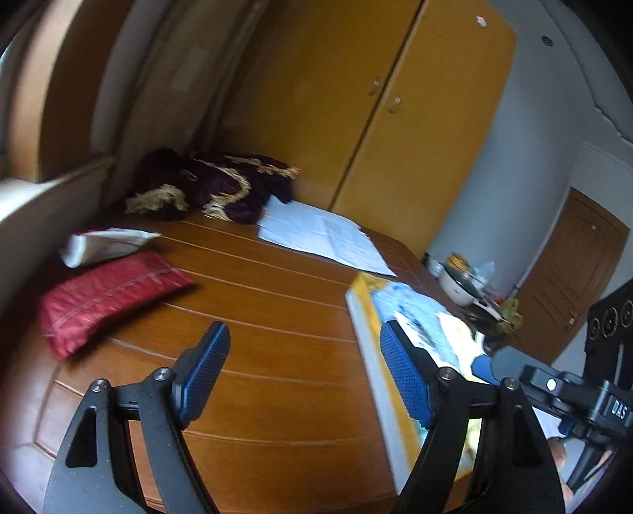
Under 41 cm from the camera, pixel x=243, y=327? yes
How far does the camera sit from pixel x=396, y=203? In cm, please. 73.8
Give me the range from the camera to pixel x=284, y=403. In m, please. 0.189
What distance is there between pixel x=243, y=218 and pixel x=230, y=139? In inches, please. 11.8
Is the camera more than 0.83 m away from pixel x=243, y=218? no
